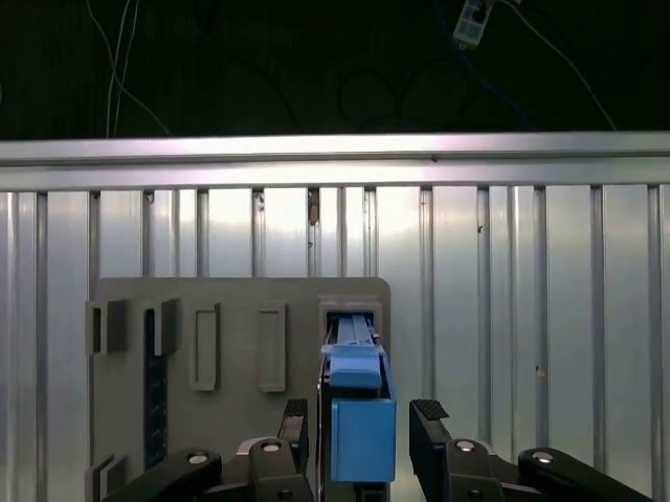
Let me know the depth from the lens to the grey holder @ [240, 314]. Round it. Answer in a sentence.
I'd say 29 cm.
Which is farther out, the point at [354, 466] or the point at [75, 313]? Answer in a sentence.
The point at [75, 313] sits farther back.
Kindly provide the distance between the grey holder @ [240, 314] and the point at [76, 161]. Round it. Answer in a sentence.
It's about 17 cm.
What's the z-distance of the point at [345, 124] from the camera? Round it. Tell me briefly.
113 cm.
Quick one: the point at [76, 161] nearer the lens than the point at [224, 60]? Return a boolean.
true
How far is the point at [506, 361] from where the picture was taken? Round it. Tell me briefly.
Depth: 29 cm.
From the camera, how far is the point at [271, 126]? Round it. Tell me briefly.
Approximately 114 cm.
